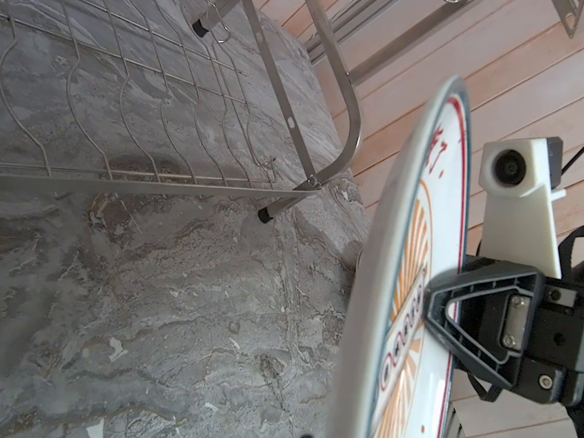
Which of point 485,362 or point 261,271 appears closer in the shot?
point 485,362

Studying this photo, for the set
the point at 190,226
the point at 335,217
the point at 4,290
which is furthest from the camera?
the point at 335,217

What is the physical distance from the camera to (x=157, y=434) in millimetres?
249

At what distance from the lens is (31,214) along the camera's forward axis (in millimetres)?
247

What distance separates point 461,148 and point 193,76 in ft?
1.070

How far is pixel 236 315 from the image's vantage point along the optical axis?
34.2cm

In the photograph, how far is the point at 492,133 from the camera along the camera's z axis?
24.76 inches

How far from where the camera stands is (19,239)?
0.778 ft

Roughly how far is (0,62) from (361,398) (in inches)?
11.99

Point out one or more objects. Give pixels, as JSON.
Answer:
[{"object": "plate", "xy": [429, 219]}]

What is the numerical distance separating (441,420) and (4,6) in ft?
1.226

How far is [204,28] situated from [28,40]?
0.680 ft

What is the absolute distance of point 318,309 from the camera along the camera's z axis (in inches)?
17.46

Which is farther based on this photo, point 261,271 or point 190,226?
point 261,271

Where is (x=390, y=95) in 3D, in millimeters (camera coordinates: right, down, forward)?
(196, -223, 720)

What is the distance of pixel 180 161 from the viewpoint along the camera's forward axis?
0.362 meters

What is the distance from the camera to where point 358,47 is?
74.2 centimetres

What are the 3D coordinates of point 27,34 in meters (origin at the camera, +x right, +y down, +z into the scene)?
(-0.182, -0.120, 0.294)
